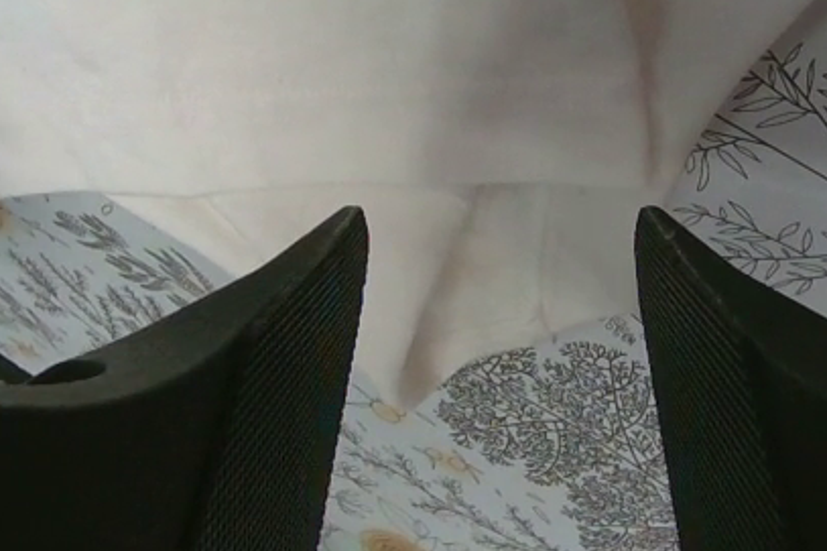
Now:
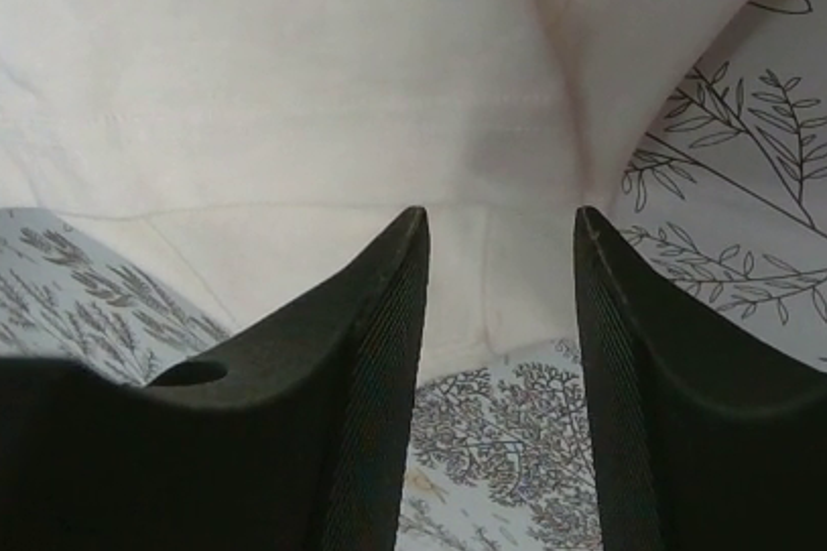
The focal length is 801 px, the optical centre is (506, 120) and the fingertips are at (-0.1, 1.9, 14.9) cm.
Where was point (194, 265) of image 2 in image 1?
[253, 245]
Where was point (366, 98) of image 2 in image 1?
[439, 79]
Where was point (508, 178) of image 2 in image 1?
[575, 158]
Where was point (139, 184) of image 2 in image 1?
[201, 163]
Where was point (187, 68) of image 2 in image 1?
[257, 48]
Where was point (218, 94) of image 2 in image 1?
[287, 75]
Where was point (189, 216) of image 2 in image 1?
[251, 196]
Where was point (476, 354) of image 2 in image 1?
[530, 332]
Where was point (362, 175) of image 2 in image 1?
[430, 155]
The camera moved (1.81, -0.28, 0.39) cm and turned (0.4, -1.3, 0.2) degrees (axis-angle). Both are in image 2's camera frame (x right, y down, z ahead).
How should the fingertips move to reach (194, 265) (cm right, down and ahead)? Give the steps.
Same point in image 1: (253, 245)
Lens distortion: small
Corrected for the turn = (253, 245) rotated by (-0.4, 1.3, -0.2) degrees = (273, 251)
Parallax in x = 273 − 194 = 79 px
Pixels from centre = 273 − 506 = -233 px
Depth = (focal length × move right − pixels from centre × move ahead) ÷ parallax = (801 × 1.81 − (-233) × 0.39) ÷ 79 = (1449.81 − (-90.87)) ÷ 79 = 1540.68 ÷ 79 = 19.5 cm
Right of the camera = (x − centre x) × depth ÷ focal length = (194 − 506) × 19.5 ÷ 801 = -7.6 cm
Down from the camera = (y − centre y) × depth ÷ focal length = (265 − 120) × 19.5 ÷ 801 = 3.5 cm
Offset = (right, down, depth) − fingertips = (-7.6, 3.5, 19.5) − (-0.1, 1.9, 14.9) = (-7.5, 1.6, 4.6) cm
Is that point where the fingertips would close? no
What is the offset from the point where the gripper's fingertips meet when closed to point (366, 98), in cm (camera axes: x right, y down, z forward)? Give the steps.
Same point in image 1: (439, 79)
Lens distortion: small
Corrected for the turn = (439, 79) rotated by (-0.4, 1.3, -0.2) degrees = (457, 85)
Parallax in x = 457 − 366 = 91 px
Pixels from centre = 457 − 506 = -49 px
Depth = (focal length × move right − pixels from centre × move ahead) ÷ parallax = (801 × 1.81 − (-49) × 0.39) ÷ 91 = (1449.81 − (-19.11)) ÷ 91 = 1468.92 ÷ 91 = 16.1 cm
Right of the camera = (x − centre x) × depth ÷ focal length = (366 − 506) × 16.1 ÷ 801 = -2.8 cm
Down from the camera = (y − centre y) × depth ÷ focal length = (98 − 120) × 16.1 ÷ 801 = -0.4 cm
Offset = (right, down, depth) − fingertips = (-2.8, -0.4, 16.1) − (-0.1, 1.9, 14.9) = (-2.7, -2.3, 1.2) cm
Is that point where the fingertips would close? no
